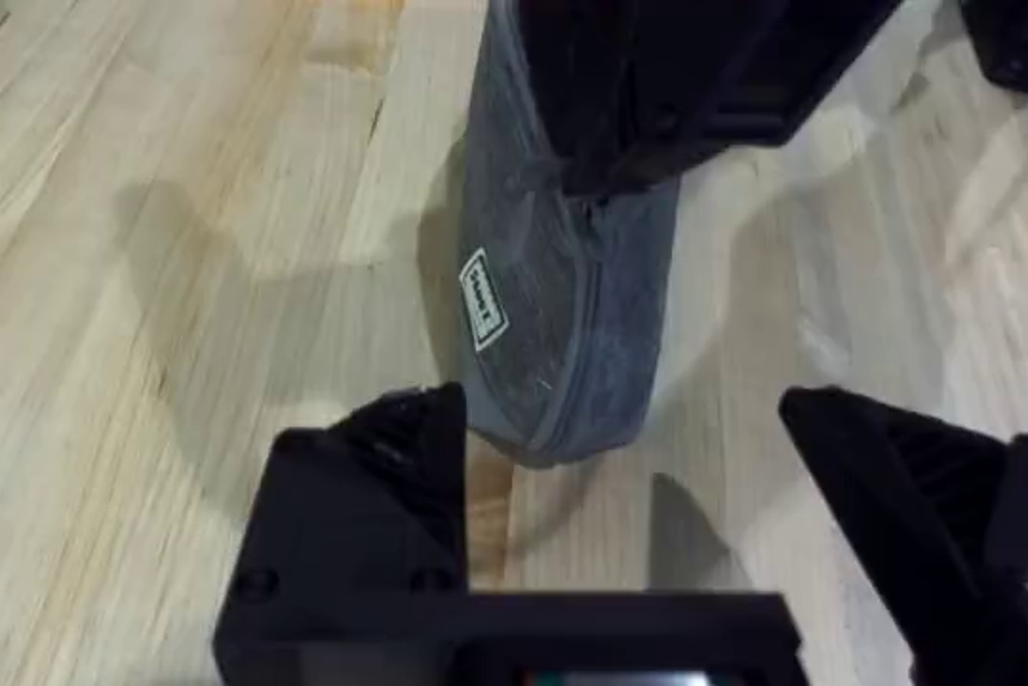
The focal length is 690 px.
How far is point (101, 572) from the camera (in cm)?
24.3
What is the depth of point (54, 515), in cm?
24.9
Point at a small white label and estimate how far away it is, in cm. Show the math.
Location: (488, 317)
Endpoints: (474, 255), (493, 341)
Apparent span = √((493 − 474)² + (341 − 255)²) = 88 px
Actual span ≈ 3.6 cm
Distance = focal length × actual span / apparent span = 690 × 3.6 / 88 = 28.2 cm
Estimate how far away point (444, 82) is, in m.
0.38
